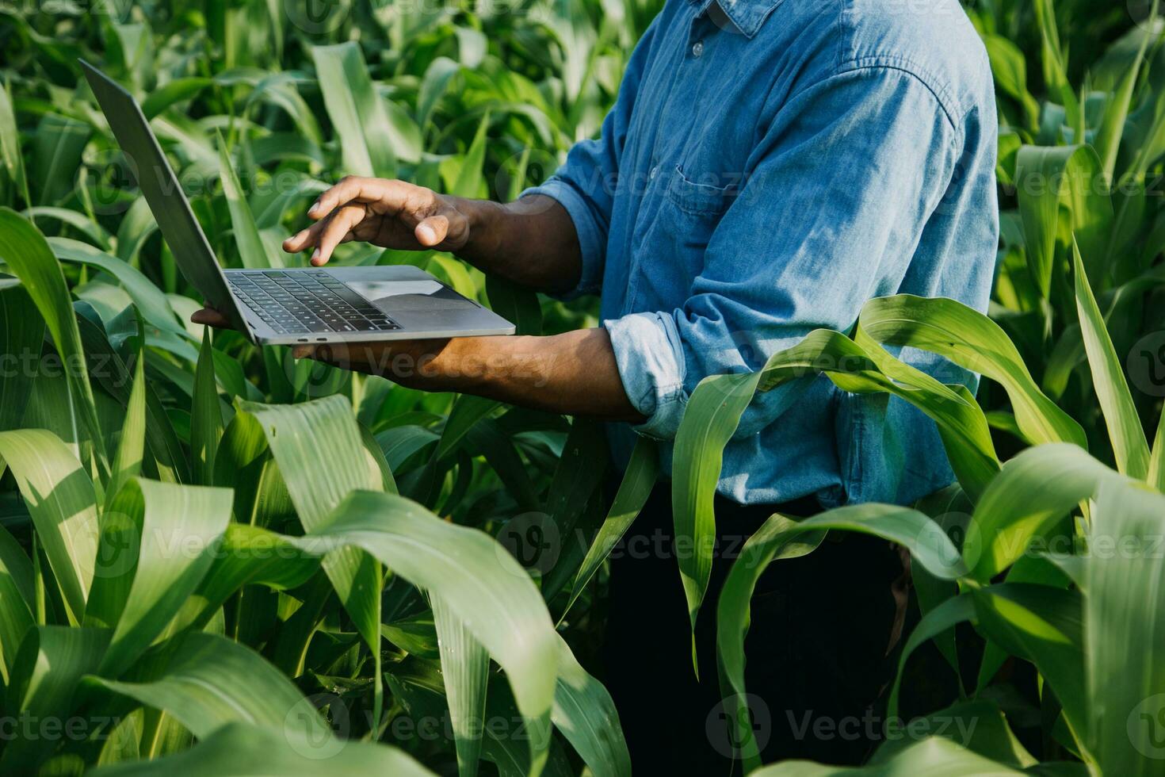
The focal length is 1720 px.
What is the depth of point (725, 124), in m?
1.446
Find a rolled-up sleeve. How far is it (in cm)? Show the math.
Location: (800, 241)
Edges: (639, 430), (929, 91)
Apparent span = sqrt((929 - 639)^2 + (430 - 91)^2) = 446 px
Actual span ≈ 35.3 cm
Depth = focal length * actual span / apparent span = 1720 * 35.3 / 446 = 136.1 cm
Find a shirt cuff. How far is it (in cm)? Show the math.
Location: (650, 369)
Edges: (636, 313), (669, 439)
Apparent span = sqrt((669 - 636)^2 + (439 - 313)^2) = 130 px
Actual span ≈ 10.4 cm
Depth = focal length * actual span / apparent span = 1720 * 10.4 / 130 = 137.6 cm
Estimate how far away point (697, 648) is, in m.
1.579
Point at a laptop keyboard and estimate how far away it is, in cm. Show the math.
Location: (307, 303)
Edges: (228, 282), (399, 327)
Apparent span = sqrt((399 - 228)^2 + (327 - 282)^2) = 177 px
Actual span ≈ 14.5 cm
Depth = focal length * actual span / apparent span = 1720 * 14.5 / 177 = 140.9 cm
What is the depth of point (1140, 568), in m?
1.094
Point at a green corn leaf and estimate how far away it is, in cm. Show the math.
Location: (322, 487)
Edges: (302, 403), (379, 715)
Apparent span = sqrt((379 - 302)^2 + (715 - 403)^2) = 321 px
Actual span ≈ 22.9 cm
Depth = focal length * actual span / apparent span = 1720 * 22.9 / 321 = 122.7 cm
